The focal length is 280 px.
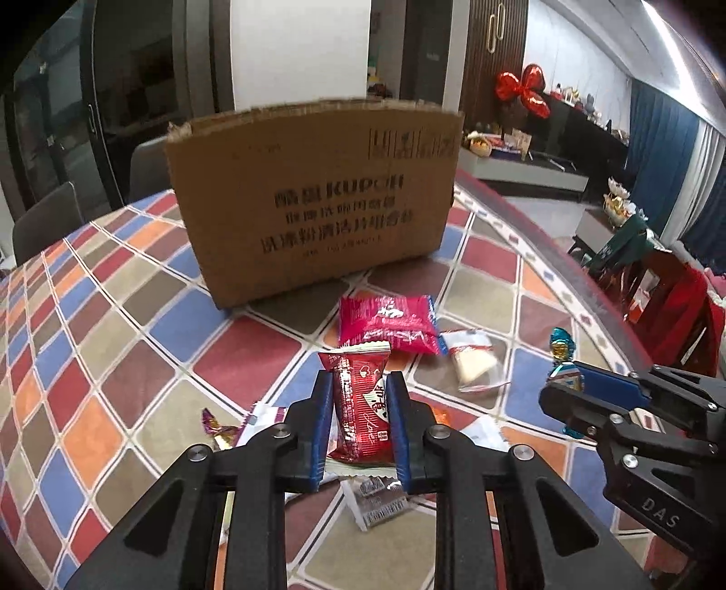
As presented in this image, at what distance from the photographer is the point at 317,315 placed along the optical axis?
228mm

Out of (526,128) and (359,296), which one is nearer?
(359,296)

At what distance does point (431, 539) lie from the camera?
117 mm

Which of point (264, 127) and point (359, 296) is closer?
point (264, 127)

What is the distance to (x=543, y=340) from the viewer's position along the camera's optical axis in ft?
0.712

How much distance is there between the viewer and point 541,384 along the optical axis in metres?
0.187

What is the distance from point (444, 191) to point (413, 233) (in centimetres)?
4.9

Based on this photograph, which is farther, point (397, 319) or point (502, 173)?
point (502, 173)

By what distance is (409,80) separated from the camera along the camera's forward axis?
7.661ft

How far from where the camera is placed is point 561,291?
10.33 inches

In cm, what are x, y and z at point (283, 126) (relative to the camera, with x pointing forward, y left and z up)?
(13.9, 4.7, 11.1)

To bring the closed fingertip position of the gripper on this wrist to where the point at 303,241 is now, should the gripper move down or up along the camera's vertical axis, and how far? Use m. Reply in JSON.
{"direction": "up", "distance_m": 0.086}

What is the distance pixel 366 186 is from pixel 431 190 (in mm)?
64

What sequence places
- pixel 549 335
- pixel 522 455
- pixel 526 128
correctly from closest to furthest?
pixel 522 455 → pixel 549 335 → pixel 526 128

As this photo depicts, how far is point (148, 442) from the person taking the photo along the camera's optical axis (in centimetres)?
14.1

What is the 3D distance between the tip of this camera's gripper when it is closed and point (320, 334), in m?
0.092

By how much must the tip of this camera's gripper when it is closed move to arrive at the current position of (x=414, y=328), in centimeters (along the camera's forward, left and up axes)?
(6.9, -4.0, 2.0)

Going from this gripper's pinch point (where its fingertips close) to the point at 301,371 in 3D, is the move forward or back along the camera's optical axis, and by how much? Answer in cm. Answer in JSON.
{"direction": "forward", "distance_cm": 6.2}

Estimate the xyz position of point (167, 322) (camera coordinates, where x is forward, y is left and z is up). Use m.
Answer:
(0.214, 0.178, -0.013)

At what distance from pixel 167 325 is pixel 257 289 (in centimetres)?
9.8

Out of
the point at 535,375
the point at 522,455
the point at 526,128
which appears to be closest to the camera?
the point at 522,455

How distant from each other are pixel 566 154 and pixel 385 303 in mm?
3522

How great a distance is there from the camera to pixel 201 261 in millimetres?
178

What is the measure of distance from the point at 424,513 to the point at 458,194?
0.432m

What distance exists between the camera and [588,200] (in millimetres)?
2472

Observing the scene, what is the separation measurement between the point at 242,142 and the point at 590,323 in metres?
0.359

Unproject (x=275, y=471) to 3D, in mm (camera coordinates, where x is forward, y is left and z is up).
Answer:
(65, 23, -45)
